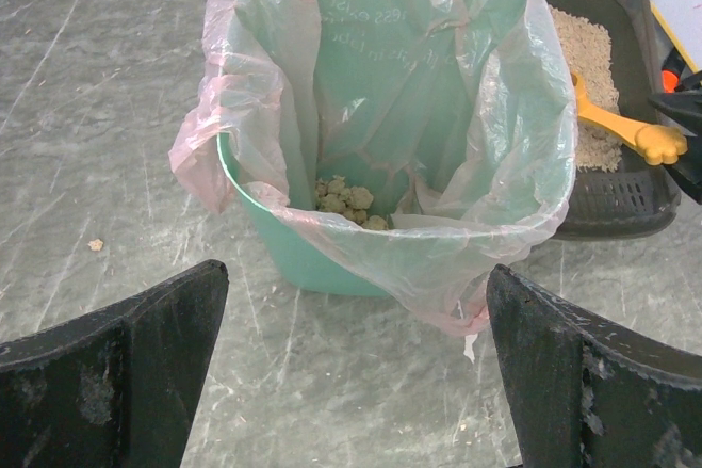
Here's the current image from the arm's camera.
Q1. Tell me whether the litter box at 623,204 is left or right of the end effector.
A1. right

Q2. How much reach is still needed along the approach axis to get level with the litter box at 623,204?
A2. approximately 23.5 cm

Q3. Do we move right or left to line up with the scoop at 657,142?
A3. right

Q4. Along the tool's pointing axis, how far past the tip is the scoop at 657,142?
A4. approximately 25.5 cm

